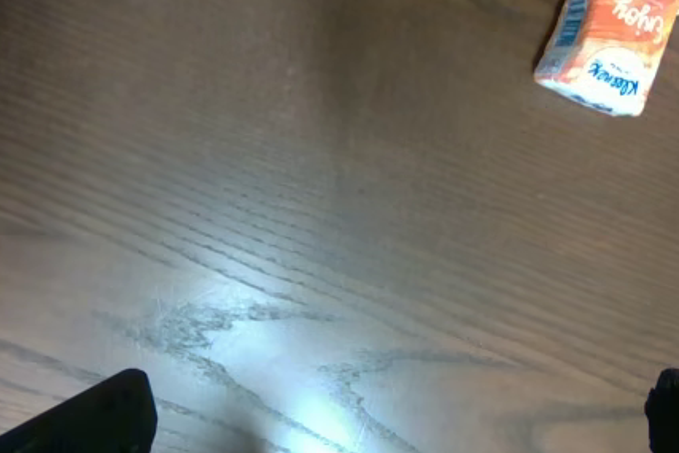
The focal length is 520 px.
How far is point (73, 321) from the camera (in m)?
0.262
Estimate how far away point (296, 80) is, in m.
0.263
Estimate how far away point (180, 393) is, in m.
0.275
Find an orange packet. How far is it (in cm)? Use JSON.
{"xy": [600, 64], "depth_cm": 25.1}
